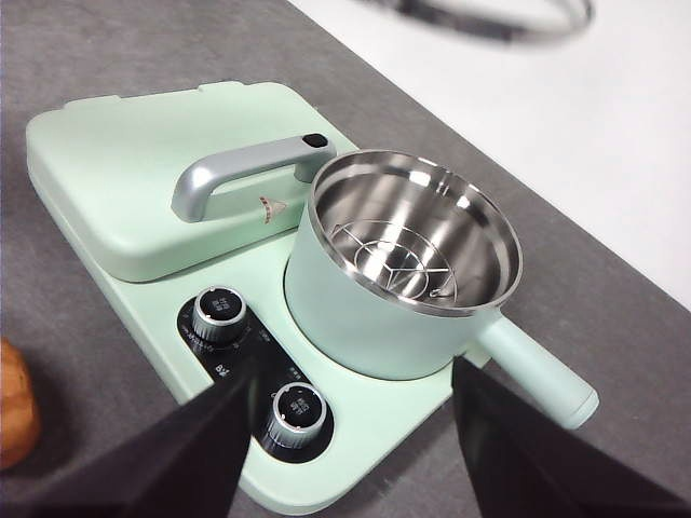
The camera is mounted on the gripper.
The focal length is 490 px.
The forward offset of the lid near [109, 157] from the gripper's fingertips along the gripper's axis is 25.6 cm.
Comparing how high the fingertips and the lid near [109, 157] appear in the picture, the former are lower.
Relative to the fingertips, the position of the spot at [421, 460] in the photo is lower.
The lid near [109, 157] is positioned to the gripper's left.
